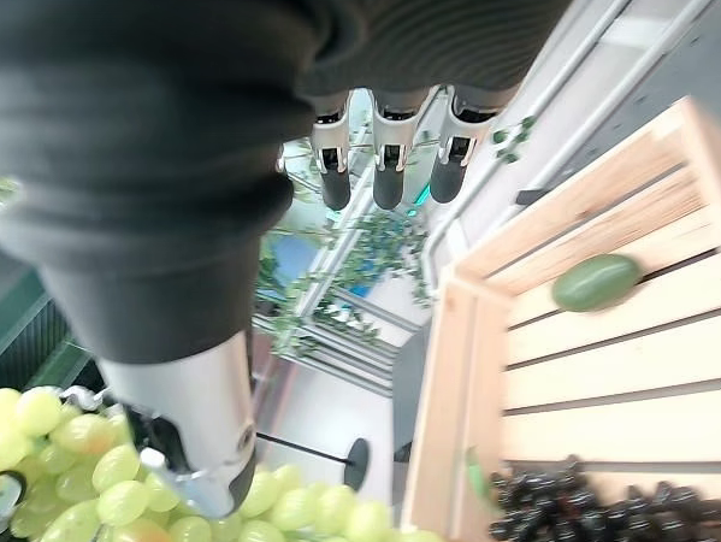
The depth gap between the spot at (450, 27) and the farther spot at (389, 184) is 144 mm.
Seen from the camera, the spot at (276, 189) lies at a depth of 64 mm.
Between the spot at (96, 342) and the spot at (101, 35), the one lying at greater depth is the spot at (96, 342).
